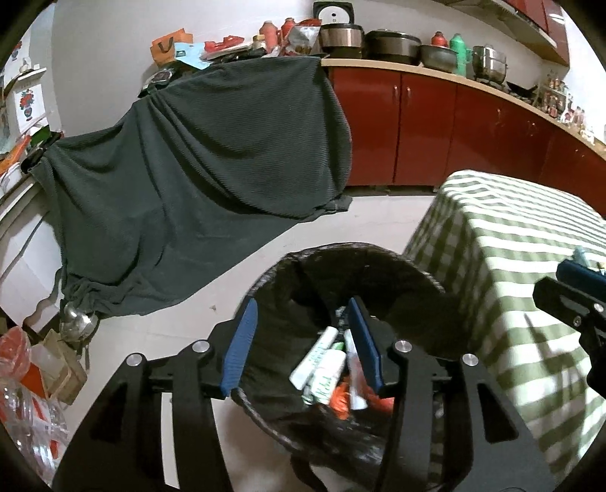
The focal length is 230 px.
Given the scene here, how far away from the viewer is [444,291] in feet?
0.695

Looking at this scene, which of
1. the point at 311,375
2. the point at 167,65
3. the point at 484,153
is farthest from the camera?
the point at 484,153

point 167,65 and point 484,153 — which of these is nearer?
point 167,65

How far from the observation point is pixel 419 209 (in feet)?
3.949

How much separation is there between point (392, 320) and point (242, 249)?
0.893 metres

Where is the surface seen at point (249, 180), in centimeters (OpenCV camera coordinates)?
(-27.7, -32.9, 114.4)

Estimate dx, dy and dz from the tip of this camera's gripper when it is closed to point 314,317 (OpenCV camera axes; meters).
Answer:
(0.014, 0.059, 0.159)

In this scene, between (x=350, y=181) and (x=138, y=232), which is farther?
(x=350, y=181)

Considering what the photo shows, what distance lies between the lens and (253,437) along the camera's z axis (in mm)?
488

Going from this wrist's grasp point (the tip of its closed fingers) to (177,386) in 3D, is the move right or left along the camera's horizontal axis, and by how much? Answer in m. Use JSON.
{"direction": "left", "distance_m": 0.039}

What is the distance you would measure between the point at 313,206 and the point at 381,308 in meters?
0.969

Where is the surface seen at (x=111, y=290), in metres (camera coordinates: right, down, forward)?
(-0.937, 0.224, 0.842)

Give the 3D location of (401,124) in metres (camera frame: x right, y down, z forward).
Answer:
(0.497, -0.610, 1.002)

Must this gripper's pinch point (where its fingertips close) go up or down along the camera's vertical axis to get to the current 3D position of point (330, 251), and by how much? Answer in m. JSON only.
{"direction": "up", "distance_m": 0.027}

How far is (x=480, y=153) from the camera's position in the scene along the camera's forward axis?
3.432ft

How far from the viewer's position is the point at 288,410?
16.6cm

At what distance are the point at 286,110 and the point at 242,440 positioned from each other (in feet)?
4.217

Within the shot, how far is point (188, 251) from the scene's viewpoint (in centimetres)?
107.0

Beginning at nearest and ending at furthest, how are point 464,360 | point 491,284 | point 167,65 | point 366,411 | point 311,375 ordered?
point 464,360 → point 491,284 → point 366,411 → point 311,375 → point 167,65

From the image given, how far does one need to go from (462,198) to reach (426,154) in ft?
3.538

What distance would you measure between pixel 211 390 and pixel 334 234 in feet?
3.462

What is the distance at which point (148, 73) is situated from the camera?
110.4 cm

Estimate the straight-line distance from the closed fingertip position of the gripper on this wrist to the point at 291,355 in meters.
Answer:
0.148

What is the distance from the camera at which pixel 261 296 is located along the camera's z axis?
0.235m

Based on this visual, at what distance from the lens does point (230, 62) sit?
81.9 cm

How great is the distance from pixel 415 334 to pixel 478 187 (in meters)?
0.251

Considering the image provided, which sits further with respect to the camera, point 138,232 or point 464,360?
point 138,232
